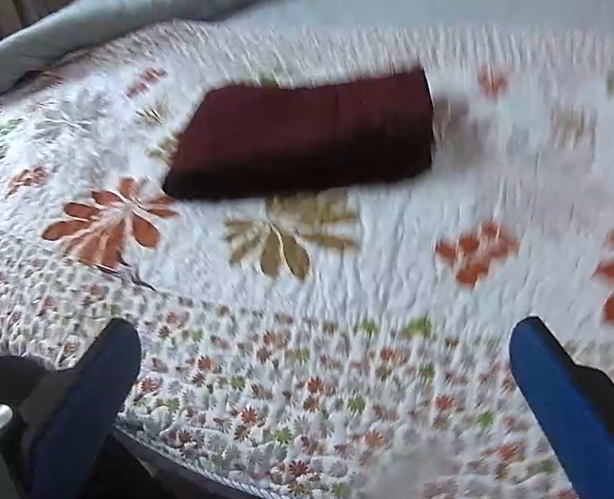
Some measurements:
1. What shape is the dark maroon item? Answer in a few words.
Roughly a rectangle
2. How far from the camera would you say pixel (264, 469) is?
approx. 32cm
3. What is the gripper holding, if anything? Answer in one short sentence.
The gripper isn't holding anything.
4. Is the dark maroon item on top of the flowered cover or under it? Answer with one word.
On
